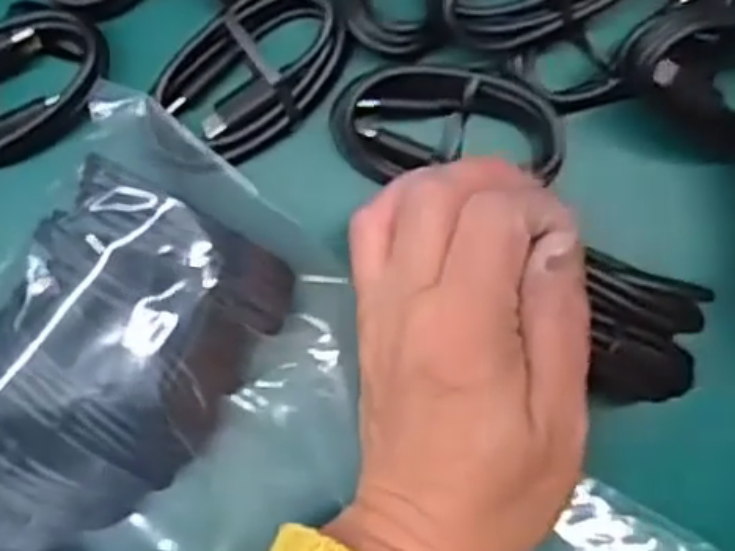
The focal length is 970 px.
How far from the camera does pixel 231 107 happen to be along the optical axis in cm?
30.9

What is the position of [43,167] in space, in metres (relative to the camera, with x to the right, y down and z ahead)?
(-0.107, -0.036, 0.316)

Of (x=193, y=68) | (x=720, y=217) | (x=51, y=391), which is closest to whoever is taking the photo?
(x=51, y=391)

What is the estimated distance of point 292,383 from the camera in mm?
318

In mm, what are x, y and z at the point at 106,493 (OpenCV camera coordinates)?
(-78, 65, 291)

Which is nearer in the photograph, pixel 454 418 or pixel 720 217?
pixel 454 418

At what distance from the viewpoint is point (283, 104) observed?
30.7cm

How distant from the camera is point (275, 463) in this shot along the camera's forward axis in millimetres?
317

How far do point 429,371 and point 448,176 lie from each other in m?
0.056

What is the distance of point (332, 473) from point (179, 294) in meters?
0.081

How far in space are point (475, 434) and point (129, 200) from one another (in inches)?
4.54

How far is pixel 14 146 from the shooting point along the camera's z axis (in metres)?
0.310

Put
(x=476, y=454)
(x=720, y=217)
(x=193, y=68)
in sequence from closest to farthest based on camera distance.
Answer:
1. (x=476, y=454)
2. (x=193, y=68)
3. (x=720, y=217)

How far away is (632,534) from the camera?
30.8 centimetres

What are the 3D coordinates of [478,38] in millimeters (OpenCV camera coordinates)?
(33, -70, 286)

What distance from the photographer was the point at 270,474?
12.52 inches

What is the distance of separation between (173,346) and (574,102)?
0.145 meters

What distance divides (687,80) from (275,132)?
0.421 ft

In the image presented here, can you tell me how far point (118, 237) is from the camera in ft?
0.912

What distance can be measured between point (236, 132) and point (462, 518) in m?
0.138

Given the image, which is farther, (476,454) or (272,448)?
(272,448)

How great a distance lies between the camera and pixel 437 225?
0.875 feet

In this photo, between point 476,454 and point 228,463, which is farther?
point 228,463
